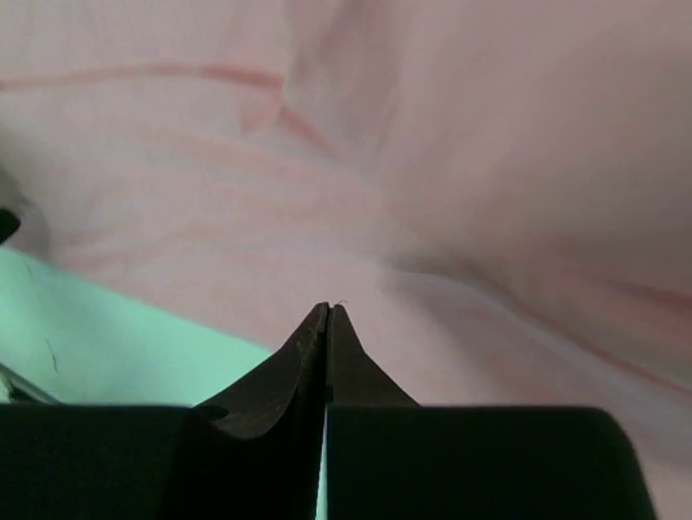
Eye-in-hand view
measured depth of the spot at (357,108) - 5.4 in
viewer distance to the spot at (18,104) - 9.4 in
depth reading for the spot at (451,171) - 5.2 in
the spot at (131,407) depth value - 1.4 in
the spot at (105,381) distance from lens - 14.6 in
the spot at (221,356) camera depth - 10.1 in
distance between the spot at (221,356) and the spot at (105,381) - 6.4 in
